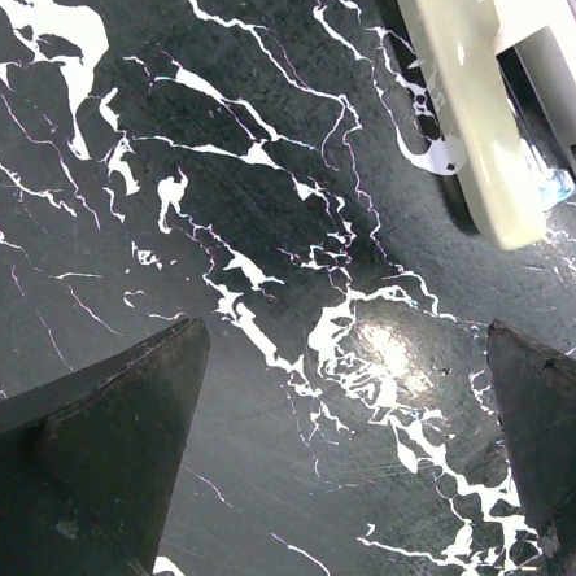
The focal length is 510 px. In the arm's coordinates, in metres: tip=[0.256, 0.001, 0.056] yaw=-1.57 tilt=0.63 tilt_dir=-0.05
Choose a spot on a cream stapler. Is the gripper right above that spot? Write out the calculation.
Cream stapler: at (520, 96)
Going straight down, the gripper lands at: (341, 291)
Offset right in the picture: about 0.063 m
Offset up in the picture: about 0.072 m
Picture right, in the arm's axes = (cos(yaw), sin(yaw)) = (cos(-1.57), sin(-1.57)) = (0.001, -1.000)
Picture up, in the arm's axes = (-sin(yaw), cos(yaw)) = (1.000, 0.001)
Move = offset right * picture right + offset up * picture up = 0.063 * (0.001, -1.000) + 0.072 * (1.000, 0.001) = (0.072, -0.063) m
Target = tip + move = (0.256, 0.001) + (0.072, -0.063) = (0.328, -0.062) m
Distance to move = sqrt(0.072^2 + (-0.063)^2) = 0.096 m
Lined up (within 0.02 m)? 0.096 >= 0.02, so no
